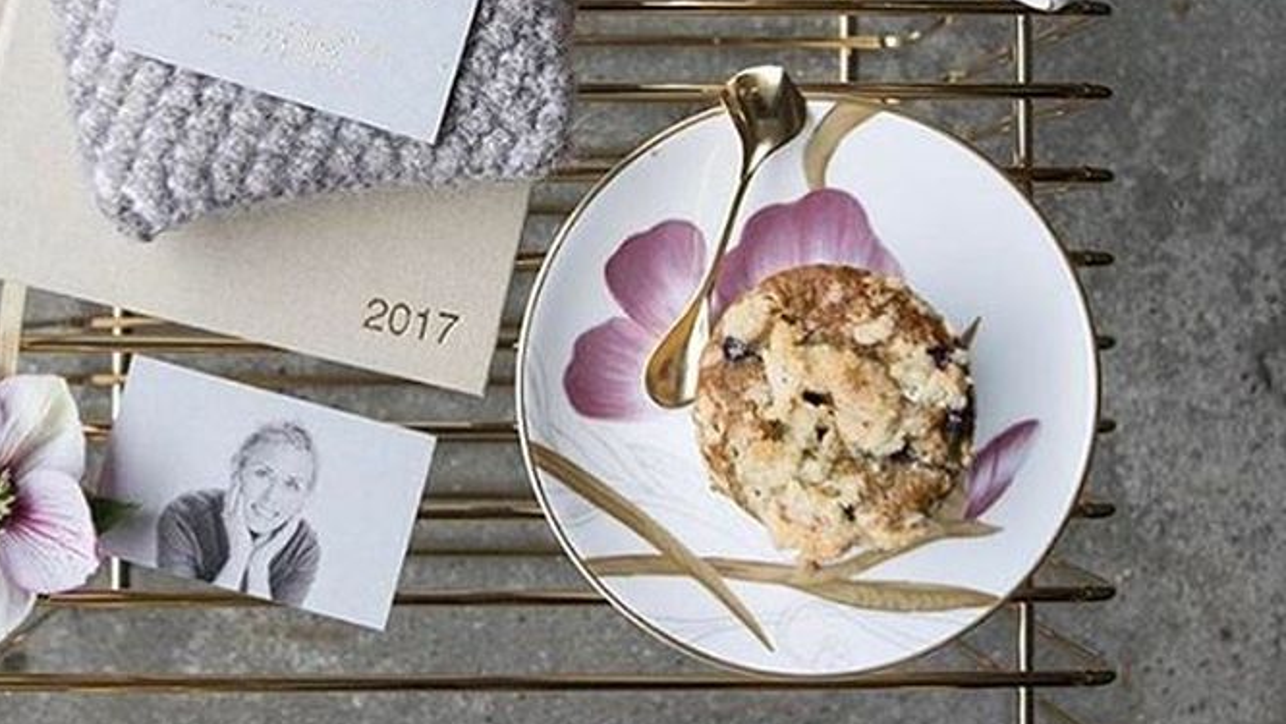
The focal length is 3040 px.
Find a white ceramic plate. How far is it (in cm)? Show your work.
Location: (655, 456)
Edge pixels: (539, 491), (1072, 277)
Size in pixels = √((1072 − 539)² + (491 − 277)²) = 574 px
Real size ≈ 14.8 cm
Depth = focal length × real size / size in pixels = 3040 × 14.8 / 574 = 78.4 cm
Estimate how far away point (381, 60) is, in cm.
75.8
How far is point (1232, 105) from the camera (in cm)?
103.3
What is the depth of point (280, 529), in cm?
80.5
